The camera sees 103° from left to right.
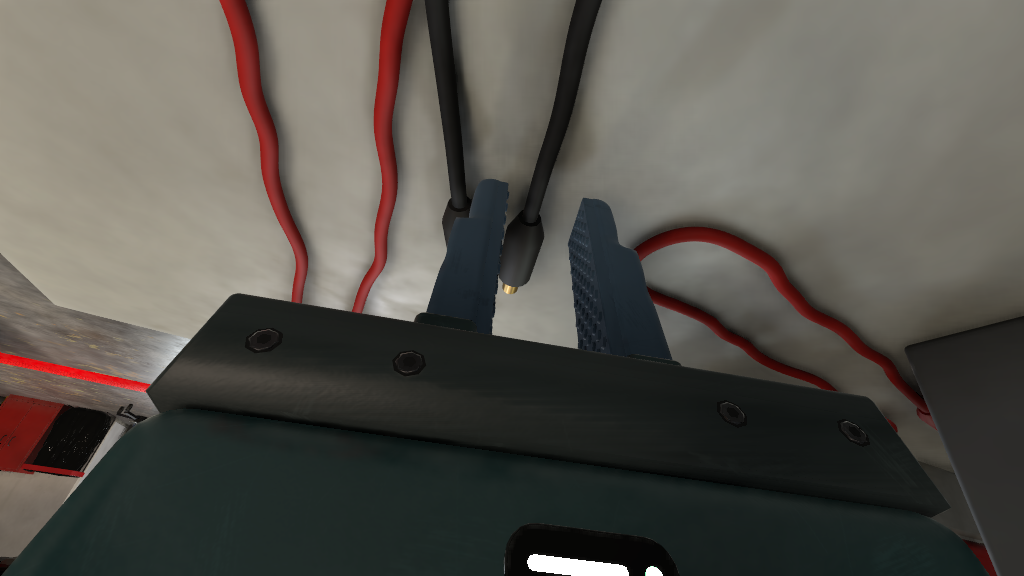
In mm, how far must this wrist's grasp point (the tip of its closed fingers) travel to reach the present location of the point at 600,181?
25

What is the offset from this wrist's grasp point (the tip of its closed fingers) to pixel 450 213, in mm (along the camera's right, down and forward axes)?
(-34, -1, 7)

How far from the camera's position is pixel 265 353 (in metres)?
0.057

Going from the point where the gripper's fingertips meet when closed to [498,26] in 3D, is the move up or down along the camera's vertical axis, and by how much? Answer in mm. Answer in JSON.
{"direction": "up", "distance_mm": 43}

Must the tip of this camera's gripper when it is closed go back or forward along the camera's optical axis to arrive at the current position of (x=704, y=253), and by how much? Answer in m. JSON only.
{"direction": "forward", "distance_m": 0.029}

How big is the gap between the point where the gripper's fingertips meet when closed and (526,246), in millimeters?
18

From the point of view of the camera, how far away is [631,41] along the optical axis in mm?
109

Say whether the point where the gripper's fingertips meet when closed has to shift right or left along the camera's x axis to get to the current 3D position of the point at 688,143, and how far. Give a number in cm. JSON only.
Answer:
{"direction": "right", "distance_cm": 4.7}

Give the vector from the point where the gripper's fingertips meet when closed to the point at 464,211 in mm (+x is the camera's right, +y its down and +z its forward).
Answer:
(-28, -2, 6)

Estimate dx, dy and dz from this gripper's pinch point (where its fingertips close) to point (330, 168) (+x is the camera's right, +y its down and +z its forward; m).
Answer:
(-0.081, -0.020, 0.011)

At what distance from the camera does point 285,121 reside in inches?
5.69

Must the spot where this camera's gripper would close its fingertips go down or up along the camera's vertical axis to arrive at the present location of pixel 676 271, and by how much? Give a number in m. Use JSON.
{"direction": "down", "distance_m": 0.019}

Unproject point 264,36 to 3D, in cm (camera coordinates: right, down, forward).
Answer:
(-7.2, -7.3, 11.9)

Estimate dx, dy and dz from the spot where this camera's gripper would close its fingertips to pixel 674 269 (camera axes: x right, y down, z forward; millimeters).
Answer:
(65, 18, 41)

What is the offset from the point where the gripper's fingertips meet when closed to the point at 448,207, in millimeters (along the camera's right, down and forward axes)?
(-34, -4, 7)

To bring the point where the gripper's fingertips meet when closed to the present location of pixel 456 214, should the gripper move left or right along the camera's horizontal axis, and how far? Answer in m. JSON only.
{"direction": "left", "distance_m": 0.031}

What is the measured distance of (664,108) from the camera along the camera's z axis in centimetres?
12.4
